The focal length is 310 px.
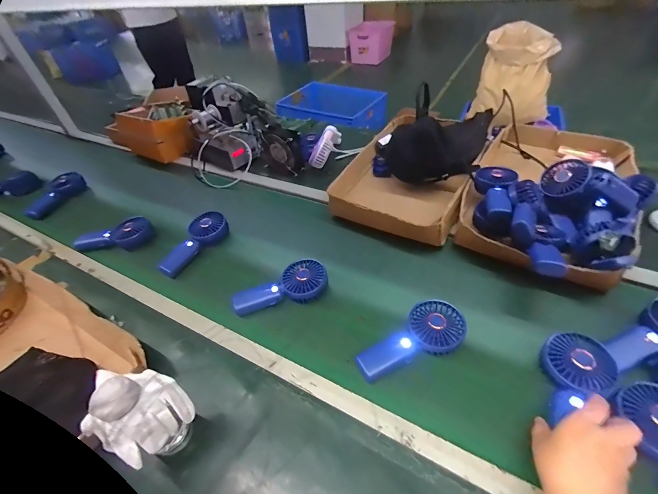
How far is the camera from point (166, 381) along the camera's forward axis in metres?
0.40

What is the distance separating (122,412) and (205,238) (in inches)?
15.92

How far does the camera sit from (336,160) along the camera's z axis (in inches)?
36.50

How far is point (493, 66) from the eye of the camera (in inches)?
64.53

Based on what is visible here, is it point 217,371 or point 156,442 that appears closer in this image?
point 156,442

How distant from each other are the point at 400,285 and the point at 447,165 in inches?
13.03

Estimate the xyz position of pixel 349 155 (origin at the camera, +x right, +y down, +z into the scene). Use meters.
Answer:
(0.063, -0.277, 0.956)

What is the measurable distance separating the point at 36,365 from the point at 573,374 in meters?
0.77

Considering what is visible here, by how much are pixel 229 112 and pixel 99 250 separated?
67.0 cm

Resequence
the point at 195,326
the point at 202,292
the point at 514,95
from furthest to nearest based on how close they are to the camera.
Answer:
the point at 514,95 → the point at 202,292 → the point at 195,326

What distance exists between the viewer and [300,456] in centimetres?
41.1

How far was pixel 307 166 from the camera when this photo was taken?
2.978 ft

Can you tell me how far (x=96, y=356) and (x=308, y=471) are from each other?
1.331ft

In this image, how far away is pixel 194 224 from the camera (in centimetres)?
72.2

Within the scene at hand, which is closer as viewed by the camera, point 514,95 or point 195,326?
point 195,326

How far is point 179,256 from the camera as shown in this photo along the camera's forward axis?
0.66 metres

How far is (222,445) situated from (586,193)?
0.77 metres

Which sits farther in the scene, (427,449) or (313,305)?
(313,305)

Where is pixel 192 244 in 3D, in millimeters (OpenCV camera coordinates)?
(-294, -5, 676)

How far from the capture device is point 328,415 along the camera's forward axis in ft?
1.45

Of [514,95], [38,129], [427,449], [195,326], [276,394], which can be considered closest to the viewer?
[427,449]

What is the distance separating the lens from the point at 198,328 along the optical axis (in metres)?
0.56

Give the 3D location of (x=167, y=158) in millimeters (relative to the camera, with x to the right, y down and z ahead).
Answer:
(-519, -282, 1009)
